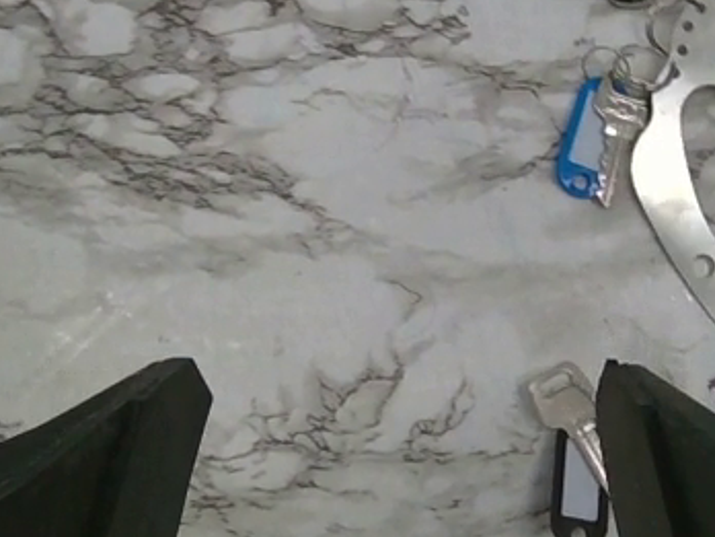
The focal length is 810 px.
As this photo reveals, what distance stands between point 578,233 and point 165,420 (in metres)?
0.206

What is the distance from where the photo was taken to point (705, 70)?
0.298 meters

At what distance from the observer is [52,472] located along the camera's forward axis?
9.5 cm

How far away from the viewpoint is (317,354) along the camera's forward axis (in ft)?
0.966

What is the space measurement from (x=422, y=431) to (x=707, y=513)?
20.3 centimetres

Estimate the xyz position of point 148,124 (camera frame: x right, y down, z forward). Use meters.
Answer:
(-0.076, -0.053, 0.306)

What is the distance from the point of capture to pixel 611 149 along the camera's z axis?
11.81 inches

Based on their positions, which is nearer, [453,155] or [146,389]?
[146,389]

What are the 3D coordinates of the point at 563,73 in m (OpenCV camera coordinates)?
(0.080, -0.076, 0.307)

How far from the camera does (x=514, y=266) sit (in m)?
0.297

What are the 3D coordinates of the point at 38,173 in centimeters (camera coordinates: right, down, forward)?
(-11.6, -3.4, 30.5)

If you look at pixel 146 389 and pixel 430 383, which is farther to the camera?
pixel 430 383

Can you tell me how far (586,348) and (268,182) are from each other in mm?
133

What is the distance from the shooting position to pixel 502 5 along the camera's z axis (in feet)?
1.020

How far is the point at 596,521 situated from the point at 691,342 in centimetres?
7.6

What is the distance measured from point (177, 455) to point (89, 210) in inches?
7.29

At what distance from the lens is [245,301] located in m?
0.297

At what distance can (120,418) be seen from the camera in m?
0.115

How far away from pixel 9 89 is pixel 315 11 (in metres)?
0.116

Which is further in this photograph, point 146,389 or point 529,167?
point 529,167

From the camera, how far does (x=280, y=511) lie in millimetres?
287
